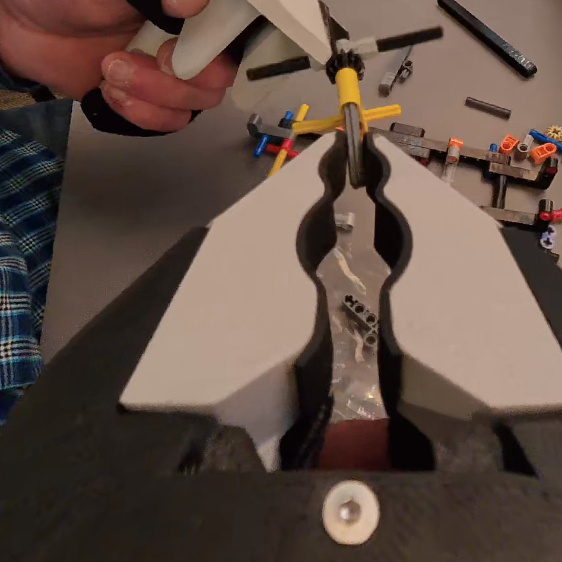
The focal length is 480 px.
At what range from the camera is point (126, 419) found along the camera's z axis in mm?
71

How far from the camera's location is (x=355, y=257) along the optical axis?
10.75 inches

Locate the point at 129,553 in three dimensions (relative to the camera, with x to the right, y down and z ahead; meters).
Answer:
(-0.014, 0.025, 0.056)

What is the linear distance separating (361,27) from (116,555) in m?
0.370

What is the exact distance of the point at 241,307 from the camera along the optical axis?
0.082 meters

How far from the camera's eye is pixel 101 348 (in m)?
0.079

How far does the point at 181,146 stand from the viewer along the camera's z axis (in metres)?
0.326

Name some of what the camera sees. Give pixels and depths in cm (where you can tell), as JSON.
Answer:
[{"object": "long black beam", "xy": [486, 35], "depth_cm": 30.2}, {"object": "yellow cross axle", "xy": [329, 121]}, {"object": "yellow connector", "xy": [346, 90], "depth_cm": 14.2}, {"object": "black axle", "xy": [406, 37]}]

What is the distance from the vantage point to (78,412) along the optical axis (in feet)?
0.236

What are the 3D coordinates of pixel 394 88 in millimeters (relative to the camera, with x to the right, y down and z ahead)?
(80, -137, 311)

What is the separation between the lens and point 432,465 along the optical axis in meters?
0.224

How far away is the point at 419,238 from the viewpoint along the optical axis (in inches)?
3.51
